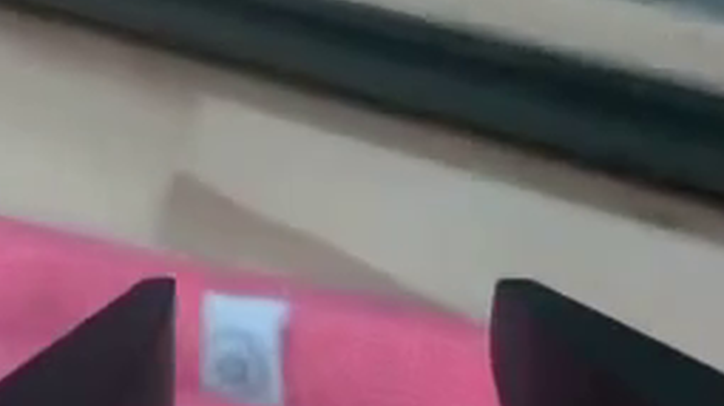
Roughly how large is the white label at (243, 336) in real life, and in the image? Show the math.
True size ≈ 2.4 cm
Endpoints: (239, 402), (246, 297)
Size in the image = √((246 − 239)² + (402 − 297)²) = 105 px
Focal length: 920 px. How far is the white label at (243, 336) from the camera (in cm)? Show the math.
Distance = focal length × true size / size in the image = 920 × 2.4 / 105 = 21.0 cm
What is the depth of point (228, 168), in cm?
23.3
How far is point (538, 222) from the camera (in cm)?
21.2
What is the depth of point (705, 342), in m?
0.196
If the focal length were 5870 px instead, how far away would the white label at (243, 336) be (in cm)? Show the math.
Distance = focal length × true size / size in the image = 5870 × 2.4 / 105 = 134.2 cm
